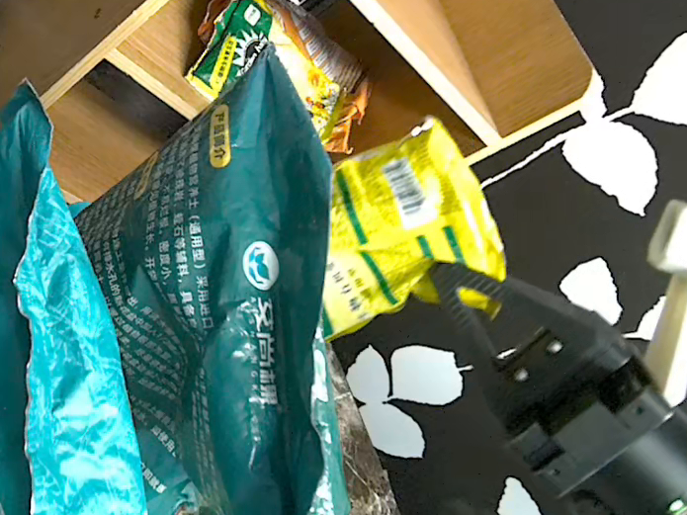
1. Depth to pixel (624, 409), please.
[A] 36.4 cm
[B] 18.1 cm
[A] 36.4 cm
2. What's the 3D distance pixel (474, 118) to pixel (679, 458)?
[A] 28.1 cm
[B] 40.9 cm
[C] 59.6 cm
[A] 28.1 cm
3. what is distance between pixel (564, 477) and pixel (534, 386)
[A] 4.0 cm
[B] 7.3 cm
[A] 4.0 cm
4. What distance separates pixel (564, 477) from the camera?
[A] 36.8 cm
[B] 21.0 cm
[A] 36.8 cm
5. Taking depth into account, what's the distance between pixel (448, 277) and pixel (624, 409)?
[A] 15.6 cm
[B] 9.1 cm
[B] 9.1 cm
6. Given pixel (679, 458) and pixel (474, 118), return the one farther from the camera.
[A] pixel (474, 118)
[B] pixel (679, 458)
[A] pixel (474, 118)
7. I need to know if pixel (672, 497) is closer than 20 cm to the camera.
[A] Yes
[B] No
[B] No
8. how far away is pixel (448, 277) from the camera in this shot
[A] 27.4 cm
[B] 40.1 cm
[B] 40.1 cm
